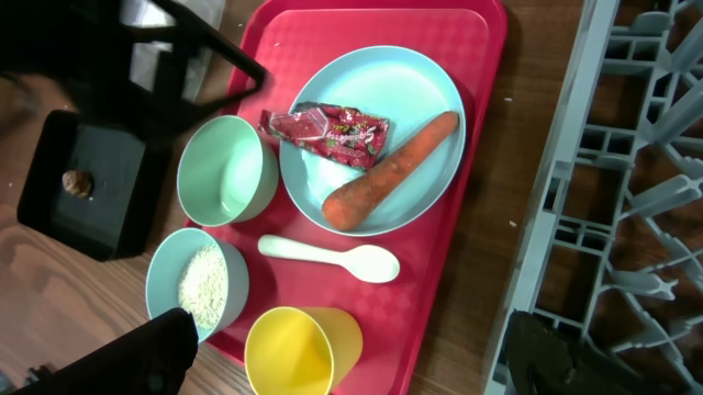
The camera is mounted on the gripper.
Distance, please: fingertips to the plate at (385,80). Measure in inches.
11.8in.
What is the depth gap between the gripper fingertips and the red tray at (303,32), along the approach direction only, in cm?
38.3cm.
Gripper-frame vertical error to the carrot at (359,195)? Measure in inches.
Down: 2.2in.
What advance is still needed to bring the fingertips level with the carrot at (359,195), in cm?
20.7cm.
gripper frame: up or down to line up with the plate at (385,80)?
Up.
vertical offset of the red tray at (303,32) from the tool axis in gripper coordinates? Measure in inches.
Up: 2.9in.
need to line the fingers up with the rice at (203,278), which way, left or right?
Left.
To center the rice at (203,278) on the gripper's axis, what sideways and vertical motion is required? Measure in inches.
Left: 6.4in and down: 6.9in.
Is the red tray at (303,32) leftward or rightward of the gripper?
Left.
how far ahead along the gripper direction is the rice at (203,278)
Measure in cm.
24.7cm.
